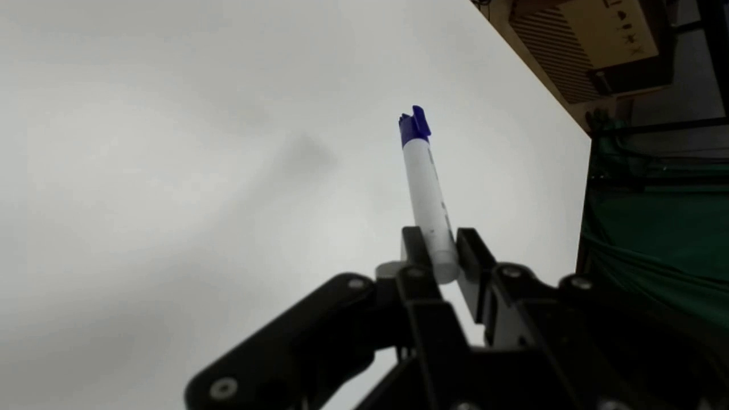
Along the optical axis, the point at [462, 178] is offset behind the marker at [427, 182] by 23.8 centimeters.
The point at [136, 262] sits 22.0 centimeters from the camera.
The camera sees the point at [522, 173] at a depth of 51.5 centimeters.
The distance from the camera to the point at [420, 44] is 37.9 centimeters.
Looking through the camera, the point at [365, 233] is about 33.3 centimeters away.
The z-distance from the camera to the point at [564, 219] is 59.6 centimeters.
The z-distance from the camera to the point at [506, 217] is 48.6 centimeters.
